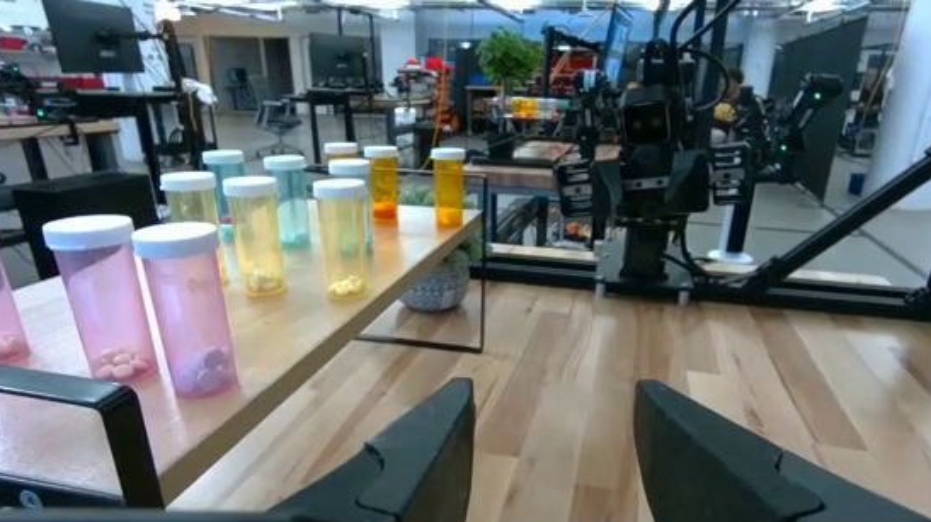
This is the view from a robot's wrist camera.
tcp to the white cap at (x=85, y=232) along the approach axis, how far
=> approx. 8.9 centimeters
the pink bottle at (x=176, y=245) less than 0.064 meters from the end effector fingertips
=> no
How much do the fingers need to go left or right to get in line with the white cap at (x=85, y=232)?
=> 15.8 centimeters left
